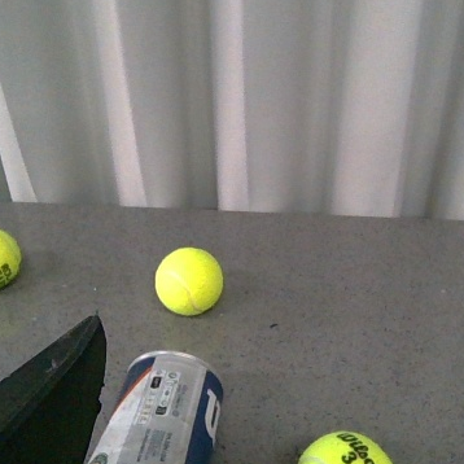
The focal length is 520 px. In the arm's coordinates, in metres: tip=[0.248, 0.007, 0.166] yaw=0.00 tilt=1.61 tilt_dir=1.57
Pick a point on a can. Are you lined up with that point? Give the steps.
Can: at (154, 438)
Going straight down, the gripper lands: below the picture
Error right in the picture ~ -0.085 m
Error up in the picture ~ 0.147 m
Picture right, in the arm's axes = (cos(yaw), sin(yaw)) = (cos(0.00), sin(0.00)) = (1.000, 0.000)
Picture up, in the arm's axes = (-sin(yaw), cos(yaw)) = (0.000, 1.000)
Move = error right * picture right + error up * picture up = -0.085 * (1.000, 0.000) + 0.147 * (0.000, 1.000) = (-0.085, 0.147) m
Goal = tip + move = (0.248, 0.007) + (-0.085, 0.147) = (0.163, 0.154) m
Distance to move = sqrt((-0.085)**2 + 0.147**2) = 0.170 m
Lined up (within 0.02 m)? 0.170 >= 0.02, so no
